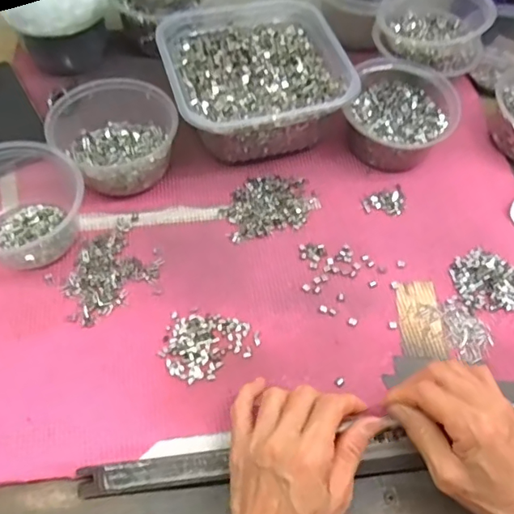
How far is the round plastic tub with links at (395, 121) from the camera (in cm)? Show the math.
Opposite edges: (343, 111), (461, 111)
Actual span ≈ 12.1 cm
Apparent span = 461 − 343 = 118 px
Focal length ≈ 520 px
Distance = focal length × actual span ÷ apparent span = 520 × 12.1 ÷ 118 = 53.3 cm
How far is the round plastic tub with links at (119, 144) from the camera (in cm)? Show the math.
Opposite edges: (43, 125), (178, 124)
Actual span ≈ 12.9 cm
Apparent span = √((178 − 43)² + (125 − 124)²) = 135 px
Distance = focal length × actual span ÷ apparent span = 520 × 12.9 ÷ 135 = 49.7 cm
